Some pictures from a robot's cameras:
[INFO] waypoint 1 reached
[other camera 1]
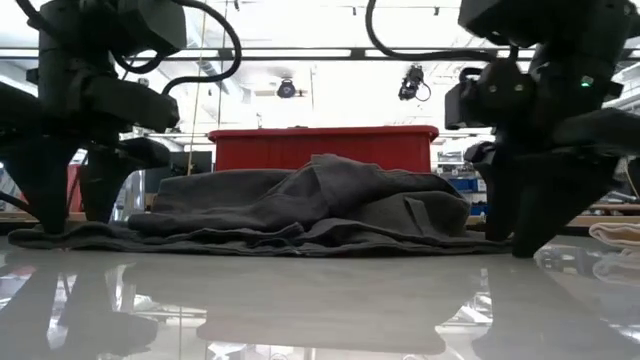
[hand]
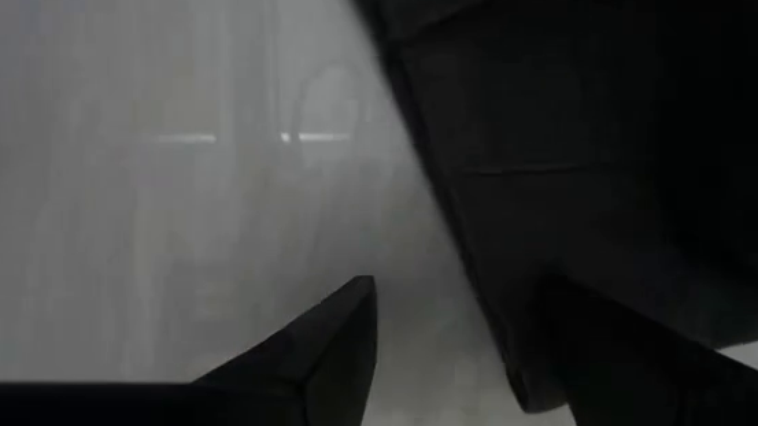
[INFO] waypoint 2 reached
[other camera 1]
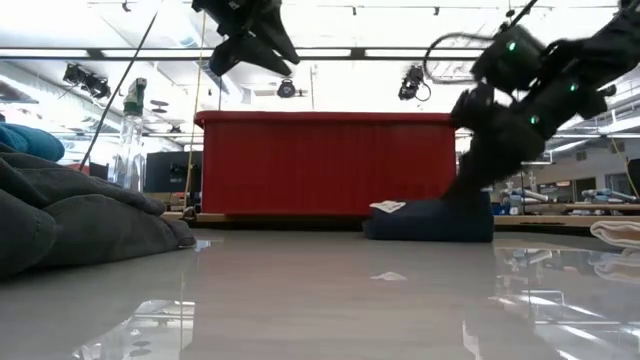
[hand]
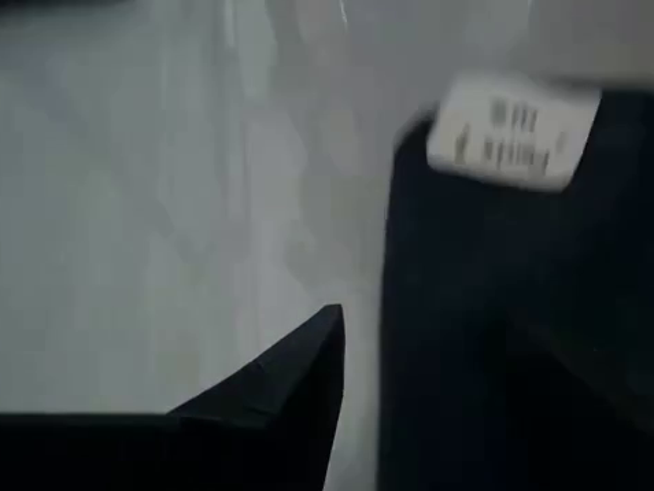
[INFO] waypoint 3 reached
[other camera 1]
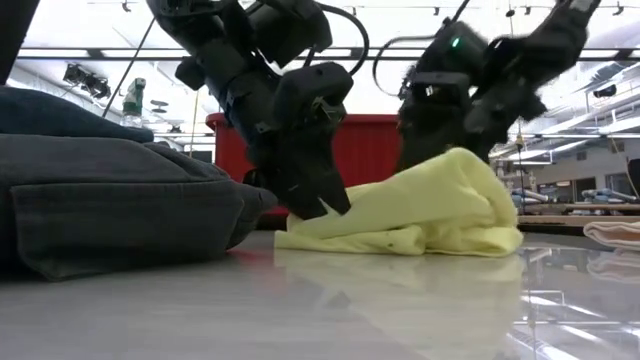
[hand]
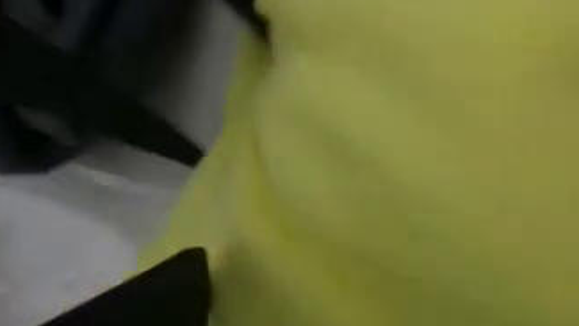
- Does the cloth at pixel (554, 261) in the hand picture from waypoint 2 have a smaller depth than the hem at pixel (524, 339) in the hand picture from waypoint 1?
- nope
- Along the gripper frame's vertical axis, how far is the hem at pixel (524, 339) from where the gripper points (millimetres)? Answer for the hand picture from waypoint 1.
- down by 8 millimetres
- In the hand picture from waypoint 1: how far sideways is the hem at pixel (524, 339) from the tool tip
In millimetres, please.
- right by 15 millimetres
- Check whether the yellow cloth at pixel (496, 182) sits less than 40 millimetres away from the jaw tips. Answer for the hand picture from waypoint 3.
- yep
